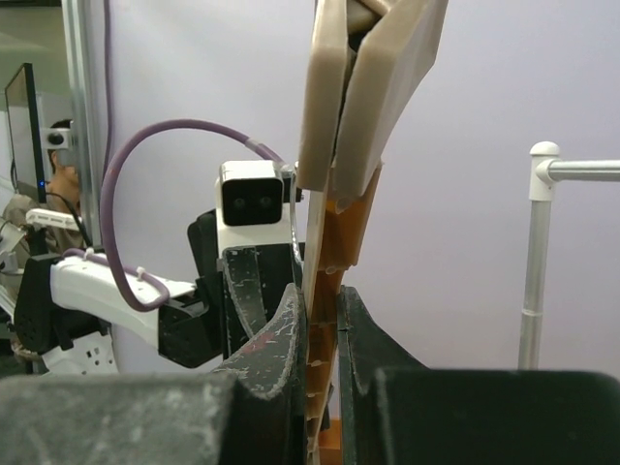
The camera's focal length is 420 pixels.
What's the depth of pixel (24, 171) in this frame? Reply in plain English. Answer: The distance from the camera to pixel (24, 171) is 740 mm.
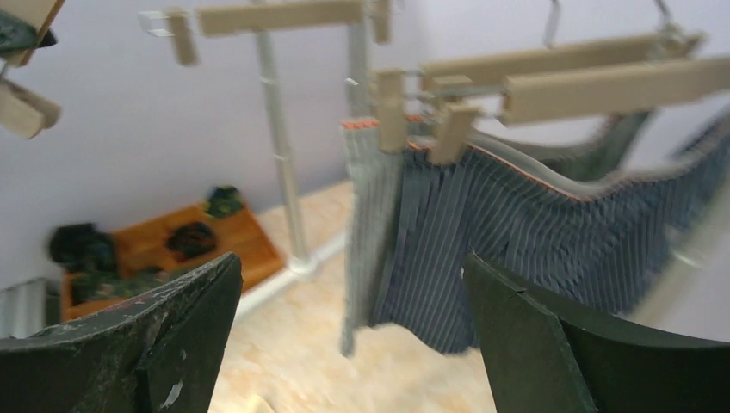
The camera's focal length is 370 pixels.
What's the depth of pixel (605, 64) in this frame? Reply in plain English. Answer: The distance from the camera to pixel (605, 64) is 280 mm.
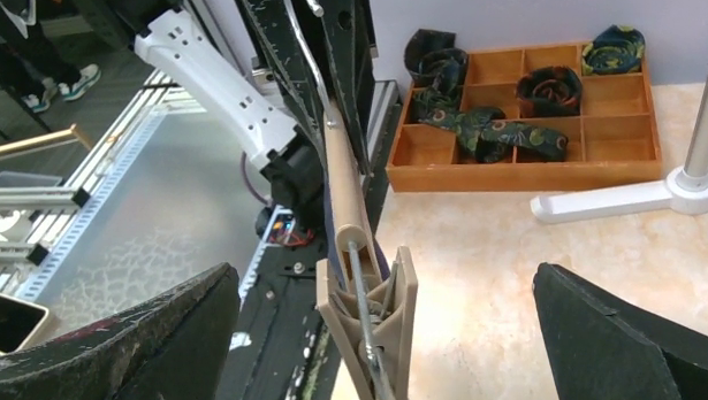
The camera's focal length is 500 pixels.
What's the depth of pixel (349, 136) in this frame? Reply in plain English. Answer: The distance from the camera to pixel (349, 136) is 267 mm.
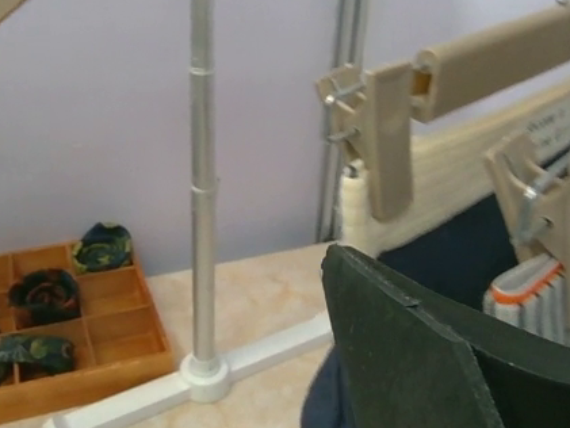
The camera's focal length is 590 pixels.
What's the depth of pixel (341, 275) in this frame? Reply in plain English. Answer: The distance from the camera to pixel (341, 275) is 144 mm.
